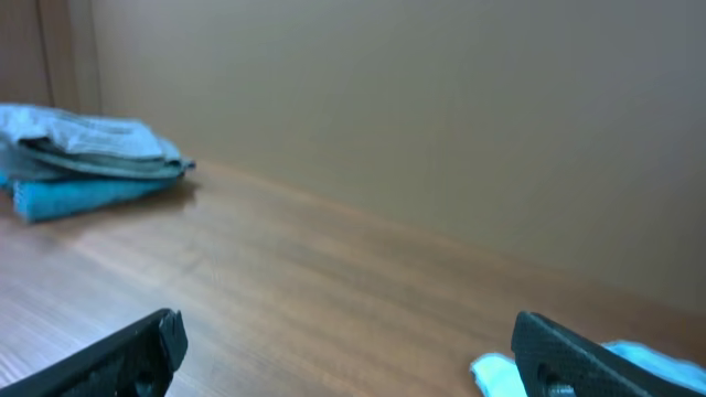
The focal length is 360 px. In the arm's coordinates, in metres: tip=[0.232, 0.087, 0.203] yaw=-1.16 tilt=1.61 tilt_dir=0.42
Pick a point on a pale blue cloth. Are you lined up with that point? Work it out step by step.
Pale blue cloth: at (493, 368)
Spot straight below the gripper: below the picture
Offset right in the picture ≈ 0.169 m
Offset up in the picture ≈ 0.184 m
Picture right, in the arm's axes = (cos(yaw), sin(yaw)) = (cos(-1.16), sin(-1.16)) = (0.399, -0.917)
Picture up, in the arm's axes = (-sin(yaw), cos(yaw)) = (0.917, 0.399)
Move = offset right * picture right + offset up * picture up = 0.169 * (0.399, -0.917) + 0.184 * (0.917, 0.399) = (0.236, -0.082) m
New position = tip + move = (0.232, 0.087) + (0.236, -0.082) = (0.468, 0.005) m
Distance to move = sqrt(0.236^2 + (-0.082)^2) = 0.250 m
Lined up (within 0.02 m)? 0.250 >= 0.02, so no
